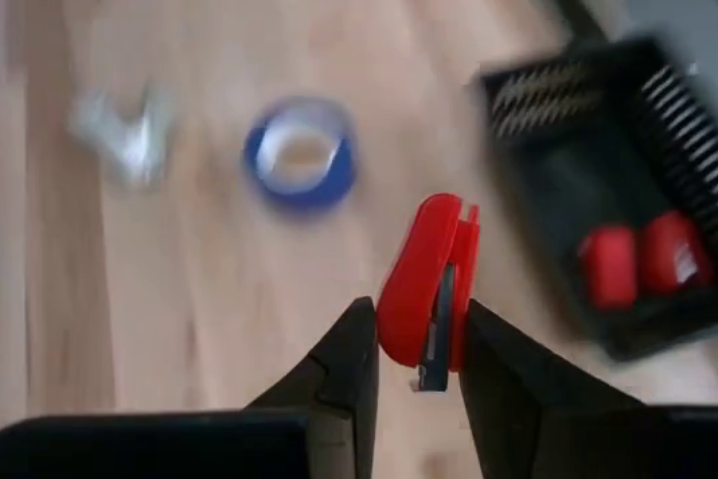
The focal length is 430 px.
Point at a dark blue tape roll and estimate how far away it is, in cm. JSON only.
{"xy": [313, 195], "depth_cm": 23.5}
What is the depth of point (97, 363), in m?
0.226
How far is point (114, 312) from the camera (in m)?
0.235
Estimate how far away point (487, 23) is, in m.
0.310
